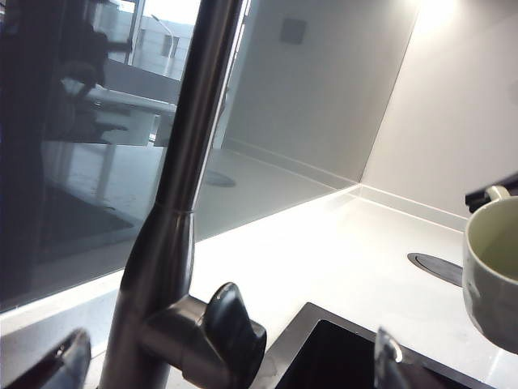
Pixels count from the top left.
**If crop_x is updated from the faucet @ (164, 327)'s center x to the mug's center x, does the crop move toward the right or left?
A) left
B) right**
B)

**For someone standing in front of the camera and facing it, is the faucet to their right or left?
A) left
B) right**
B)

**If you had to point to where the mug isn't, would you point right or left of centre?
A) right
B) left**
B)

